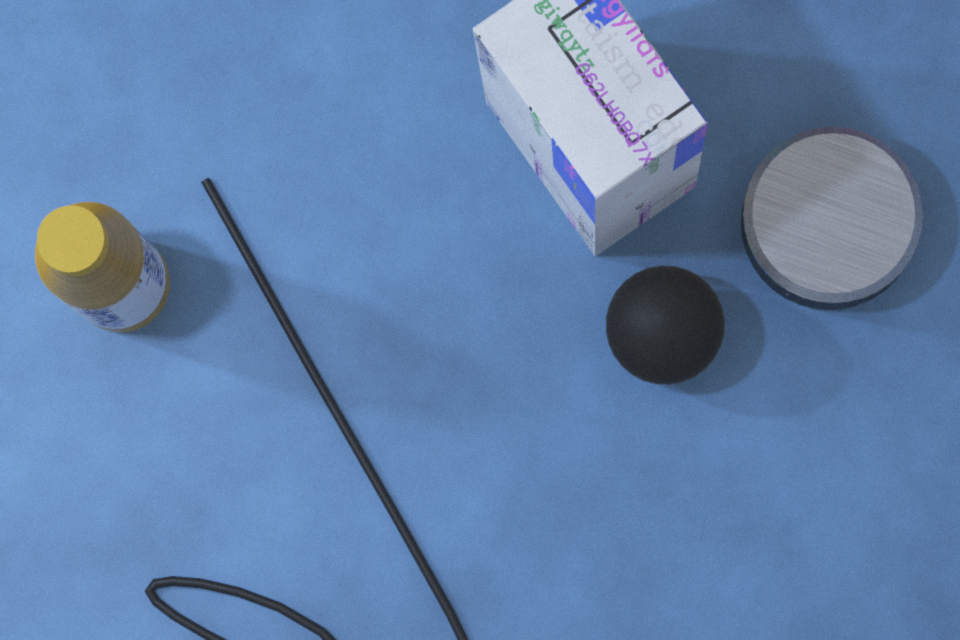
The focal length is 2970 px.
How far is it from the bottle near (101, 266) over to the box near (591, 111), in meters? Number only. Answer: 0.23
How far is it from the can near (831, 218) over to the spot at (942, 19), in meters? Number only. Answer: 0.12
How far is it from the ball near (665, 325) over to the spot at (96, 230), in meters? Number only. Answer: 0.27
